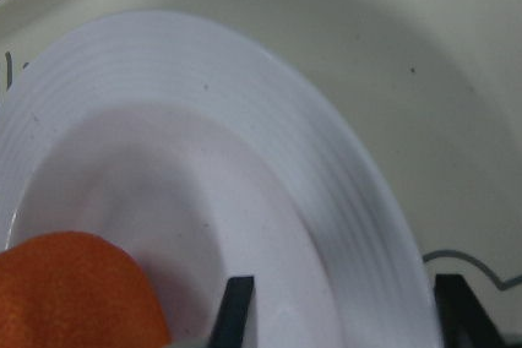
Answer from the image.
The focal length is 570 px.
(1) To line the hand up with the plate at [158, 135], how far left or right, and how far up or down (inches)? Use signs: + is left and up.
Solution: [+2.6, +1.5]
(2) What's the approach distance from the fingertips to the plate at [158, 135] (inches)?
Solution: 2.3
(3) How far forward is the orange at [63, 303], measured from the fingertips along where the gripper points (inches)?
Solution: 0.8
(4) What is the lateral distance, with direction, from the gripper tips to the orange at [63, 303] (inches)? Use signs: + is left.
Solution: +3.5
